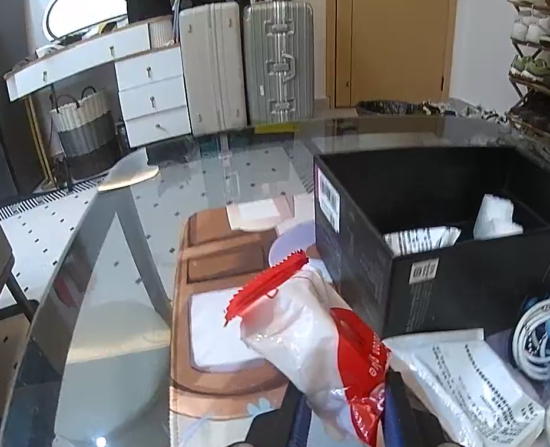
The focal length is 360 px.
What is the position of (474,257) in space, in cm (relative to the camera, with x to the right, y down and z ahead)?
(8.6, 1.3, 13.9)

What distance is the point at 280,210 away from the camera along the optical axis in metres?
0.322

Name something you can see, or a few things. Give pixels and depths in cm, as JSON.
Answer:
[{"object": "black box", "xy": [459, 245], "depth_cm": 13.4}, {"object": "red-and-white pouch", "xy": [317, 349], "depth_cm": 10.1}, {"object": "tabletop", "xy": [114, 322], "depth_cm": 22.9}]

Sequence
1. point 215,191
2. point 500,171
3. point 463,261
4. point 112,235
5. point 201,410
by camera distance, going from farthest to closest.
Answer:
point 215,191, point 112,235, point 500,171, point 201,410, point 463,261

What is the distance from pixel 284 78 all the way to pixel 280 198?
156.6cm

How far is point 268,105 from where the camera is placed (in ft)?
5.941

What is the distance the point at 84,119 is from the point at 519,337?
2024 millimetres

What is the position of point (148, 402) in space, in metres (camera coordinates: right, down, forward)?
(-0.072, 0.091, 0.169)

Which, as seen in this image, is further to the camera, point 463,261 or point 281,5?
point 281,5

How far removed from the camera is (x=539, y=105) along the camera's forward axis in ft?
4.585

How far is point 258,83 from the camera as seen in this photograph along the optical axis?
1.754m

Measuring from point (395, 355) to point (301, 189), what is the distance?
0.249m

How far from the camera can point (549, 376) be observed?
132mm

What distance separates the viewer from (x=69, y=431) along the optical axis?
156 millimetres

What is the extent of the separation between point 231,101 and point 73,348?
1.732 m

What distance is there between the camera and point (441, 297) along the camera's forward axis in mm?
147

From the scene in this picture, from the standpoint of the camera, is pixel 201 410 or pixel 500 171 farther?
pixel 500 171

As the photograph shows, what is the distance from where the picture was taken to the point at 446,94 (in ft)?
7.878
